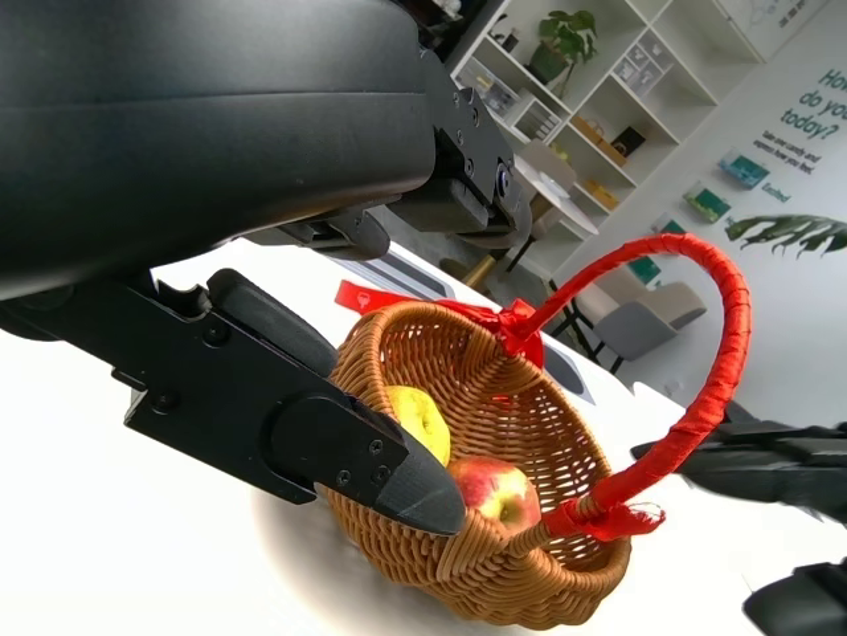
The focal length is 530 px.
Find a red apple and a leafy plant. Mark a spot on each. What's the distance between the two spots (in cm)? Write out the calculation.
Red apple: at (495, 486), depth: about 27.0 cm
Leafy plant: at (803, 231), depth: about 170.2 cm
Offset in the image plane: about 124.5 cm
Depth offset = 170.2 - 27.0 = 143.2 cm
Total distance = sqrt(offset in the image plane^2 + depth offset^2) = sqrt(124.5^2 + 143.2^2) = 189.8 cm
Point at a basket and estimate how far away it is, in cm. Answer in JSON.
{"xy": [545, 577], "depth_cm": 21.4}
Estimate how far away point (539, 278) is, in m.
4.023
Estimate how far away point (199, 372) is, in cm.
8.4
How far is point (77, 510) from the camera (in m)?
0.208
